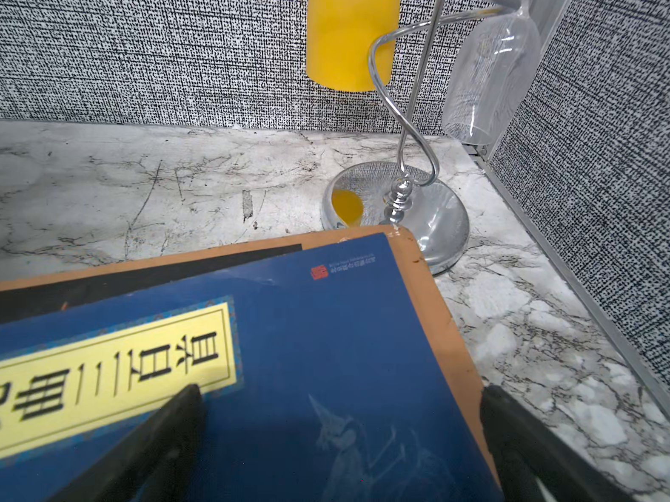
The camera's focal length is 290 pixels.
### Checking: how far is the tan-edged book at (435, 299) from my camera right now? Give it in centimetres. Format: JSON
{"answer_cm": 12.5}

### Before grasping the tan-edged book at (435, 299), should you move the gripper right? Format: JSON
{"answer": true}

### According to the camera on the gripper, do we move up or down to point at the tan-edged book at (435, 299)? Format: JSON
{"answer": "up"}

